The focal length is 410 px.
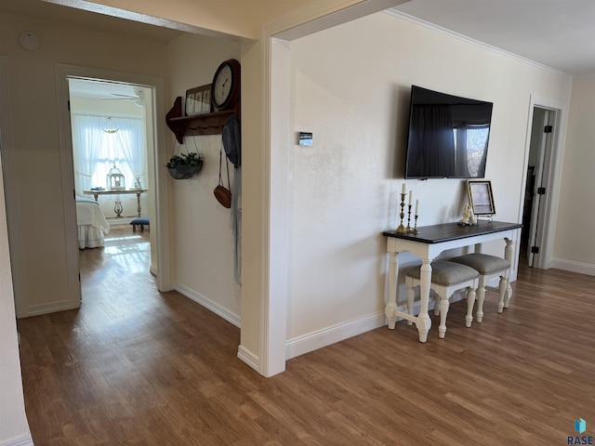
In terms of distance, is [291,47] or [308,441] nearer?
[308,441]

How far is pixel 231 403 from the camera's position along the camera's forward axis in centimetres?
231

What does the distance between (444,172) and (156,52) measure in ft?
9.48

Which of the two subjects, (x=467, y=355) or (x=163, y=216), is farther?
(x=163, y=216)

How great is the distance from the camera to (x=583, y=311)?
391 centimetres

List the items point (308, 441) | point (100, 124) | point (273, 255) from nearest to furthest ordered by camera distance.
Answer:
point (308, 441)
point (273, 255)
point (100, 124)

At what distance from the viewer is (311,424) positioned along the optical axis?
2146mm

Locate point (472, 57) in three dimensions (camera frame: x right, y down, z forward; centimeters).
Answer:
(159, -151, 377)

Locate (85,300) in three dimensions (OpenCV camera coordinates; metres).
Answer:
(-2.02, 0.74, 3.94)

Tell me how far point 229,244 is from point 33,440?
1785 mm

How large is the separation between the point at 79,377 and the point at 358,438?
172cm

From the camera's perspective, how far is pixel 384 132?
3.20m

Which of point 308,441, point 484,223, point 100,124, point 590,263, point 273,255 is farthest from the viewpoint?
point 100,124

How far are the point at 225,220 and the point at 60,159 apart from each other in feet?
5.09

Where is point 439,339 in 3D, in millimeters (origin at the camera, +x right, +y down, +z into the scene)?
(1094, 900, 3199)

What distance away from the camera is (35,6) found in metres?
3.08

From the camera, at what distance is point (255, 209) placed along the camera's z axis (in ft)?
8.36

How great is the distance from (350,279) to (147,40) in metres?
2.90

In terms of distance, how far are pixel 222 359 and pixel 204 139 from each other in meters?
1.84

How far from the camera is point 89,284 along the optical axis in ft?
14.5

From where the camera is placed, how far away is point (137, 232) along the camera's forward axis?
25.4 ft

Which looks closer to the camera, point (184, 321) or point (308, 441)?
point (308, 441)

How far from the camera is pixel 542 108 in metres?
4.96
